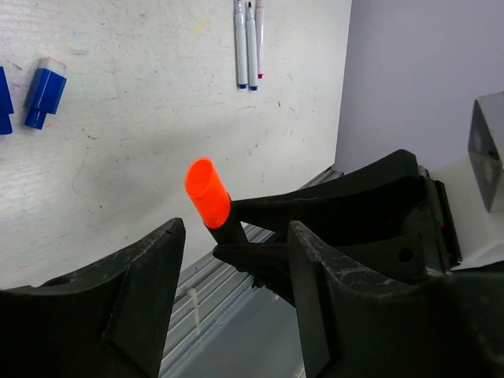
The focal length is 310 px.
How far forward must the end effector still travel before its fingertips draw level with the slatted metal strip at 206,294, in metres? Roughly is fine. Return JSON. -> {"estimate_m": 0.06}
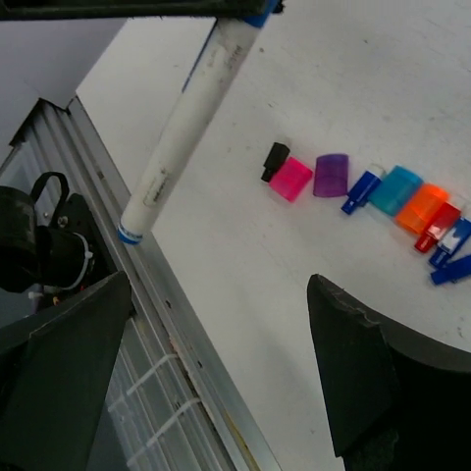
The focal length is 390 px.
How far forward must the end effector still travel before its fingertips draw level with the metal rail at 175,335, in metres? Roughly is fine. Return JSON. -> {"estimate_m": 0.08}
